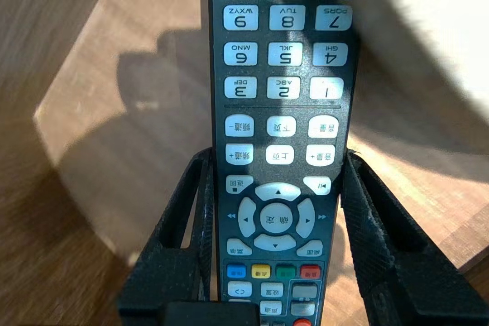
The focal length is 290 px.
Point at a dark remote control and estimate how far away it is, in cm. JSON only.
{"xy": [281, 90], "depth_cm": 9.6}
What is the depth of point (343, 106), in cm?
9.7
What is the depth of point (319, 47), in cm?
9.2
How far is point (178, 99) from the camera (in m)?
0.14
